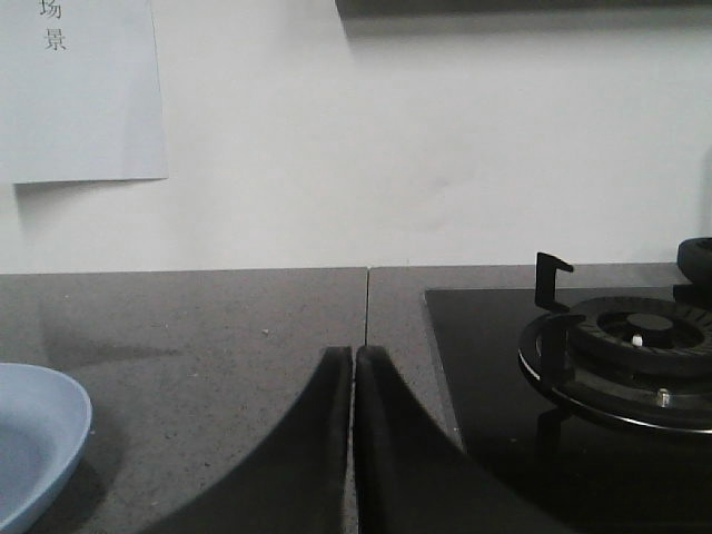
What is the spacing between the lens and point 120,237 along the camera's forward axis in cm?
69.1

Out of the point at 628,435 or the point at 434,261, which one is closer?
the point at 628,435

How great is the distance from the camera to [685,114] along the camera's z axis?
64.3cm

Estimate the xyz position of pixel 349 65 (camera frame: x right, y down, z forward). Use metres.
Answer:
(-0.004, -0.214, 0.631)

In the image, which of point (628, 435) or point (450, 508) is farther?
point (628, 435)

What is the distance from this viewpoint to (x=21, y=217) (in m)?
0.686

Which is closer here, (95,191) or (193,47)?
(193,47)

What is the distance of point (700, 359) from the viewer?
34.8cm

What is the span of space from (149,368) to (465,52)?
0.468 m

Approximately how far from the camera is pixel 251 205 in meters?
0.677

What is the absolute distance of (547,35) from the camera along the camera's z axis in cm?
62.0

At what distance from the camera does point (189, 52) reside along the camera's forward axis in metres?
0.628

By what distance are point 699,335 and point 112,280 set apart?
59.9 cm

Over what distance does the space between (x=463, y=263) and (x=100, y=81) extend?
474 mm

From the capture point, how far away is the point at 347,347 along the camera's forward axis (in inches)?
4.47

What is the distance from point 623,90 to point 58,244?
70.3cm

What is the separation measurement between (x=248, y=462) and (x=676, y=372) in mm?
357

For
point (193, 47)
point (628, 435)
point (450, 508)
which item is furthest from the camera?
point (193, 47)

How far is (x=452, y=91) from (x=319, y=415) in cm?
60.3

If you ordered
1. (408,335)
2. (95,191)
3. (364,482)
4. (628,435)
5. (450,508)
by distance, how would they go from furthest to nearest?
(95,191)
(408,335)
(628,435)
(364,482)
(450,508)

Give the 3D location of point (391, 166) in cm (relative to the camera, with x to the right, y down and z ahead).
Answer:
(4.5, -10.3, 66.3)

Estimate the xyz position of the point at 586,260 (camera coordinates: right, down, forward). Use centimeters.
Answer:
(29.5, 1.1, 69.8)

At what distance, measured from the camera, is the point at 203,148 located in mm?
658
